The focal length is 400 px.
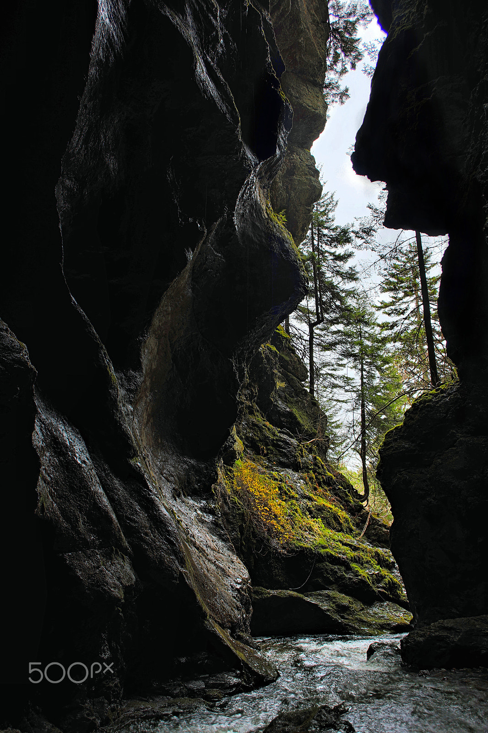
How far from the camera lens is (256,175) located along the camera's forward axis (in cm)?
941

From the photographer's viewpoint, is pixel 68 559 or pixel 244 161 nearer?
pixel 68 559

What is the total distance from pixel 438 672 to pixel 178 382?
655cm

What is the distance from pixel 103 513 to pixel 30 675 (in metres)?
1.52

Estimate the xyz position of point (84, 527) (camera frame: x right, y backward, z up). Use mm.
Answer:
(-1725, -4352, -1739)

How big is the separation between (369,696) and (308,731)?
1.41 metres

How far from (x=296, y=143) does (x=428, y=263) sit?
1022cm

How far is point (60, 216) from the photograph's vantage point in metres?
5.67

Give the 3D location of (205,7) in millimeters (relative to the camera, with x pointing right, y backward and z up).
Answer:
(-686, -7156, 6358)

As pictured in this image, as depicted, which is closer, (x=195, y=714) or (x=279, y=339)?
(x=195, y=714)

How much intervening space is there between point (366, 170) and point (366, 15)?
30.2 feet

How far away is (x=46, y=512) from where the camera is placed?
3.90 m

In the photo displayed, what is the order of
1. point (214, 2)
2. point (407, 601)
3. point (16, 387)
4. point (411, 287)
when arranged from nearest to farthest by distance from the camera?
point (16, 387) < point (214, 2) < point (407, 601) < point (411, 287)

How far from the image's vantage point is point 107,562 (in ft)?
14.6

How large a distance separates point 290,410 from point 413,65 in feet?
37.6

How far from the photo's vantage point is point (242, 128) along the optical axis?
859 cm

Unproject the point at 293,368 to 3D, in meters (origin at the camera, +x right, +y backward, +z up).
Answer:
(2.31, -18.97, -0.10)

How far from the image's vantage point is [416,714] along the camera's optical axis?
13.2 feet

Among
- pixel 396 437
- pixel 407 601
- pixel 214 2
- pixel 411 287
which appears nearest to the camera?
pixel 214 2

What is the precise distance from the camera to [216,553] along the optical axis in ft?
25.2

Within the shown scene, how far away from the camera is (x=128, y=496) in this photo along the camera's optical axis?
5.37m

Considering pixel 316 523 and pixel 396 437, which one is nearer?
pixel 396 437

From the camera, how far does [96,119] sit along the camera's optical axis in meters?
5.69
